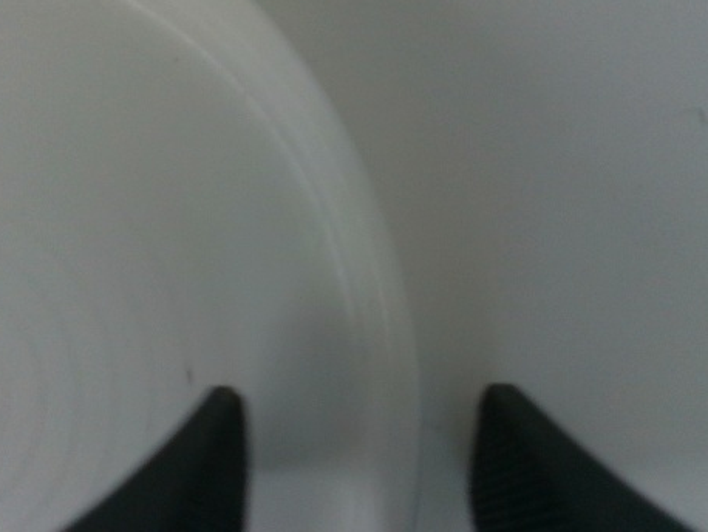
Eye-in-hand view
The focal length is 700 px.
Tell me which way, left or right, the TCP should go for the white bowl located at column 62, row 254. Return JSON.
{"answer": "left"}
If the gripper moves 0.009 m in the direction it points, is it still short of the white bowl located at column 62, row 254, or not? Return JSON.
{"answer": true}
